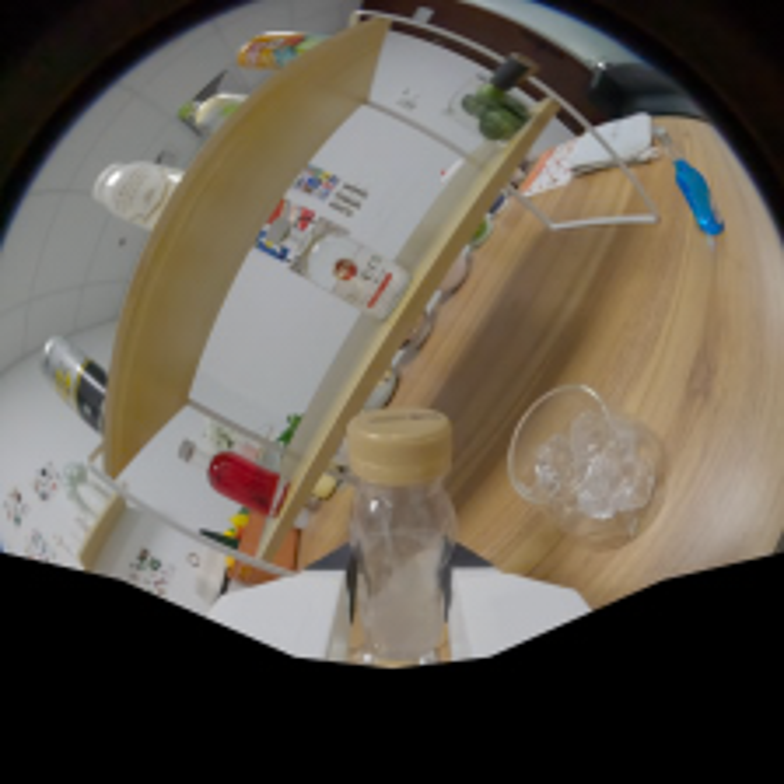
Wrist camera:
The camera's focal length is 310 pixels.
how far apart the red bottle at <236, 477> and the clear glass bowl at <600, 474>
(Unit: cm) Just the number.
24
